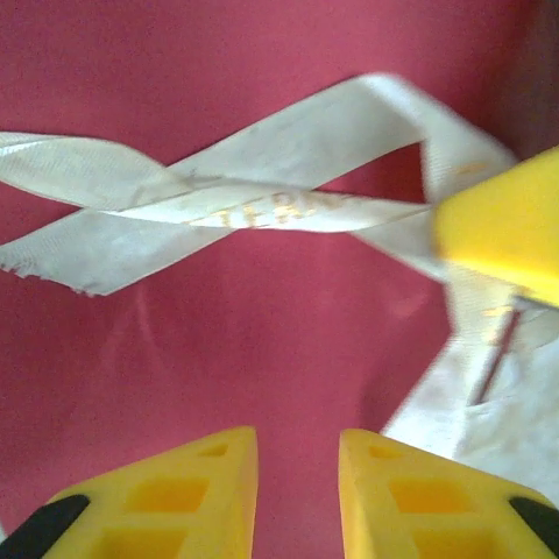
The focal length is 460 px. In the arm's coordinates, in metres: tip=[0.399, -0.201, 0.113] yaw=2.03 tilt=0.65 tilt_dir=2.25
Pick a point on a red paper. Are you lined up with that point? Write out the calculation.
Red paper: at (37, 366)
Going straight down, the gripper lands at: (170, 336)
Error right in the image ~ -0.038 m
Error up in the image ~ -0.002 m
Image right, in the arm's axes = (cos(yaw), sin(yaw)) = (cos(2.03), sin(2.03)) = (-0.443, 0.896)
Image up, in the arm's axes = (-sin(yaw), cos(yaw)) = (-0.896, -0.443)
Move = error right * image right + error up * image up = -0.038 * (-0.443, 0.896) + (-0.002) * (-0.896, -0.443) = (0.019, -0.033) m
New position = tip + move = (0.399, -0.201) + (0.019, -0.033) = (0.418, -0.234) m
Distance to move = sqrt(0.019**2 + (-0.033)**2) = 0.038 m
Lined up (within 0.02 m)? 0.038 >= 0.02, so no
